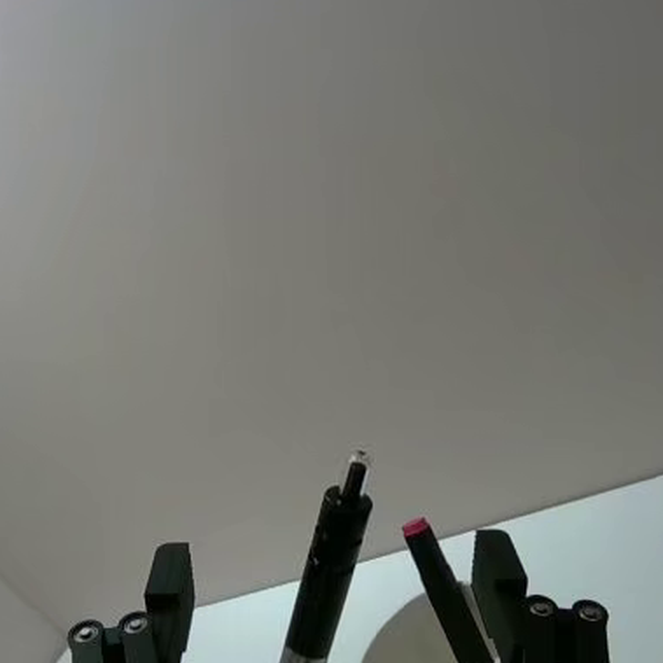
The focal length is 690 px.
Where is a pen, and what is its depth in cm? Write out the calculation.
Pixel: (324, 597)
Endpoints: (302, 578), (347, 591)
Apparent size = sqrt((347 - 302)^2 + (591 - 578)^2) = 47 px
Actual size: about 1.2 cm
Depth = focal length * actual size / apparent size = 690 * 1.2 / 47 = 17.6 cm
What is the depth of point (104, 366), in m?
0.66
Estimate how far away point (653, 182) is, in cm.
41.5
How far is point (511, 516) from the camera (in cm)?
59.3
